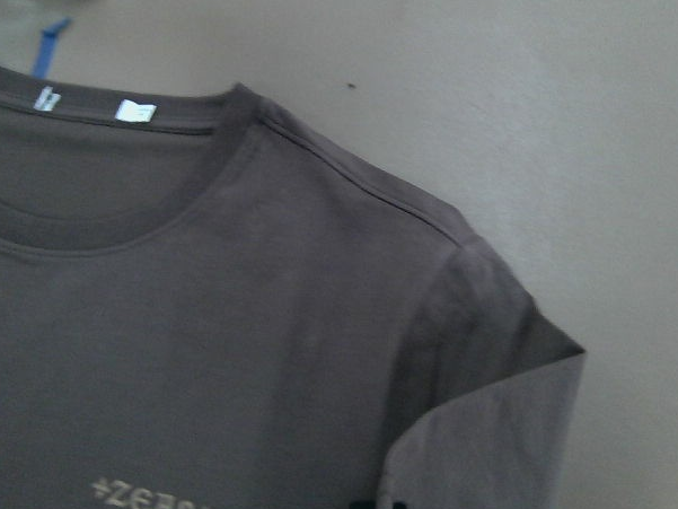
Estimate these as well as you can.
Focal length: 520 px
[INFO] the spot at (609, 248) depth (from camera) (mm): 251
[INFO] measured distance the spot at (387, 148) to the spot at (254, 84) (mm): 86
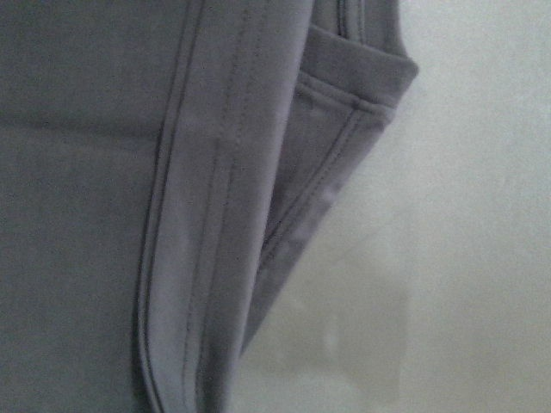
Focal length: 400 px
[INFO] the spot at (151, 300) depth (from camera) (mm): 142
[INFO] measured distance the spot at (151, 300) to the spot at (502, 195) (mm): 147
